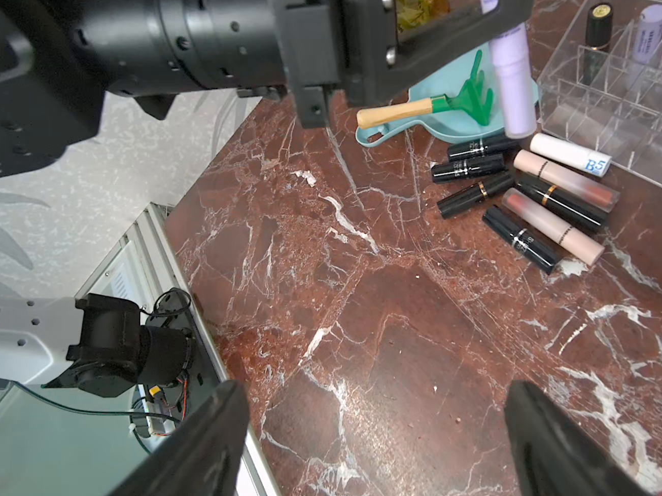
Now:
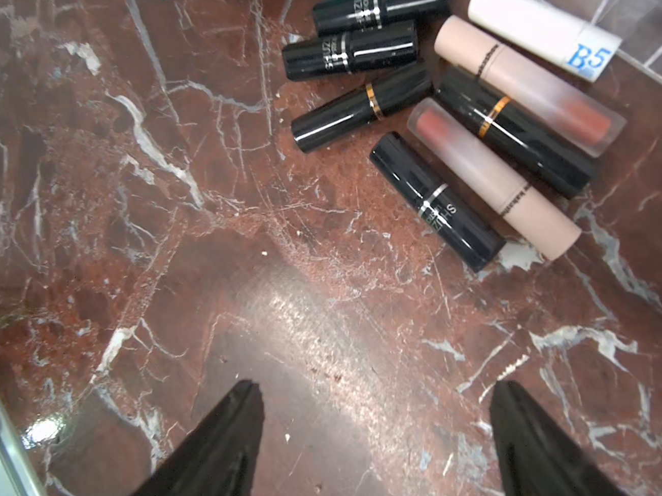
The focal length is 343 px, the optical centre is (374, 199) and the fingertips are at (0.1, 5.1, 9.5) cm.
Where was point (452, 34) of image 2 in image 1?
[523, 157]
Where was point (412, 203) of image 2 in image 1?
[507, 241]
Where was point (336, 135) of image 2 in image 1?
[460, 209]
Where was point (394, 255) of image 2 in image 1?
[498, 272]
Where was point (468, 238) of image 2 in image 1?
[541, 254]
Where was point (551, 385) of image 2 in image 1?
[602, 340]
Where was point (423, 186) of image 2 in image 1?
[513, 231]
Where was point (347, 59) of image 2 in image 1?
[467, 171]
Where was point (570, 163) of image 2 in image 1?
[594, 214]
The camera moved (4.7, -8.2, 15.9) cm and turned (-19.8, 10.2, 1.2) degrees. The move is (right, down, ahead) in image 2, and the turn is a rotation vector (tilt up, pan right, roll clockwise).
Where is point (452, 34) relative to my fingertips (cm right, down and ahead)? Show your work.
In image 1: (523, 157)
Lens distortion: small, but non-square pixels can throw off triangulation
Depth by eye: about 16.7 cm
Right of the camera: about 3.8 cm
Down from the camera: about -7.5 cm
Offset = (right, down, depth) - fingertips = (3.8, -7.5, 16.7) - (0.1, 5.1, 9.5) = (3.7, -12.6, 7.2) cm
Between the fingers? no
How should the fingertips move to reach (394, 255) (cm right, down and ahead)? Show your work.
In image 1: (498, 272)
Lens distortion: small
With the camera's turn undone = (498, 272) rotated by (19.8, -10.2, -1.2) degrees = (431, 149)
Disparity in y = 149 - 255 = -106 px
Pixels from centre = 149 - 199 = -50 px
Depth = (focal length * move down - pixels from centre * move ahead) / disparity = (343 * (-8.2) - (-50) * 15.9) / (-106) = (-2812.6 - (-795)) / (-106) = -2017.6 / (-106) = 19.0 cm
Right of the camera: about 1.1 cm
Down from the camera: about 2.9 cm
Offset = (right, down, depth) - fingertips = (1.1, 2.9, 19.0) - (0.1, 5.1, 9.5) = (1.0, -2.2, 9.5) cm
Between the fingers? no
